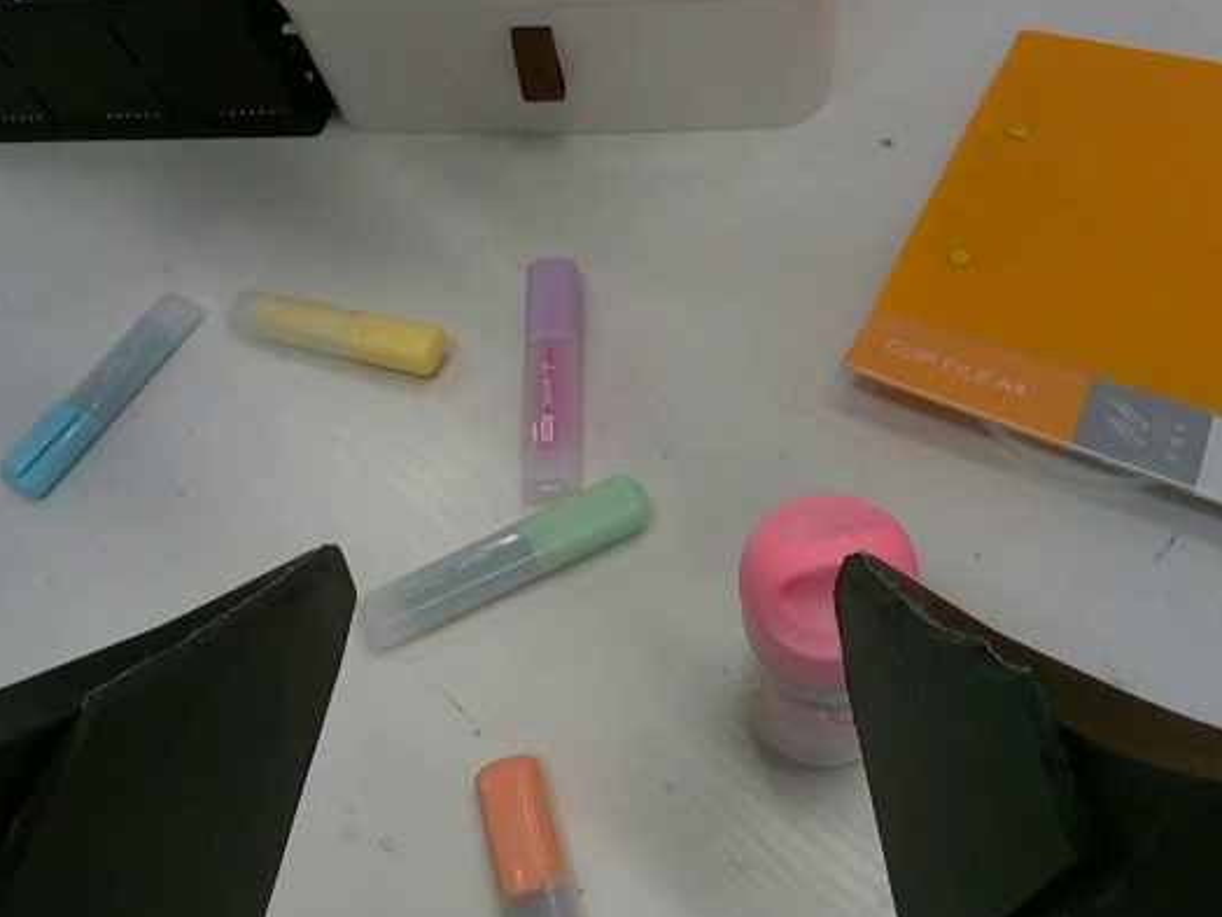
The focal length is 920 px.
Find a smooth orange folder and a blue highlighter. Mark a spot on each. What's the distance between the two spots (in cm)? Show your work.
Smooth orange folder: pixel (1134, 278), depth: about 36.0 cm
Blue highlighter: pixel (66, 430), depth: about 41.9 cm
Difference in the image plane: about 46.5 cm
Depth difference = 41.9 - 36.0 = 5.9 cm
Straight-line distance = sqrt(difference in the image plane^2 + depth difference^2) = sqrt(46.5^2 + 5.9^2) = 46.9 cm
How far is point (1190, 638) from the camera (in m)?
0.307
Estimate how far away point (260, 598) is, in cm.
11.8
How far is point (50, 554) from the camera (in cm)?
40.3
